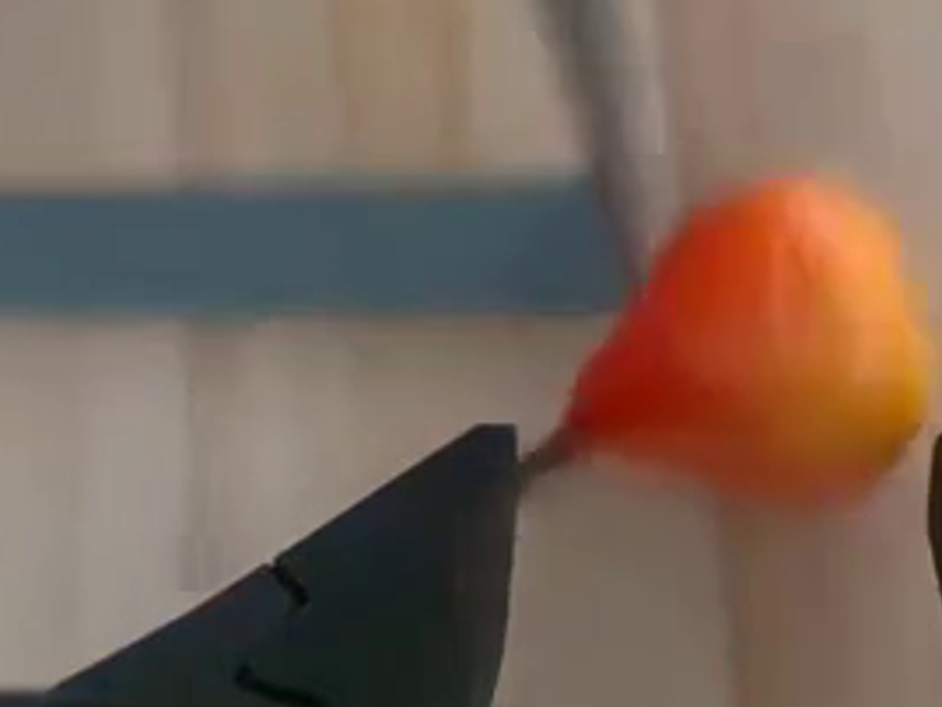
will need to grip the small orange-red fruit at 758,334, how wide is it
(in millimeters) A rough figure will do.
34 millimeters
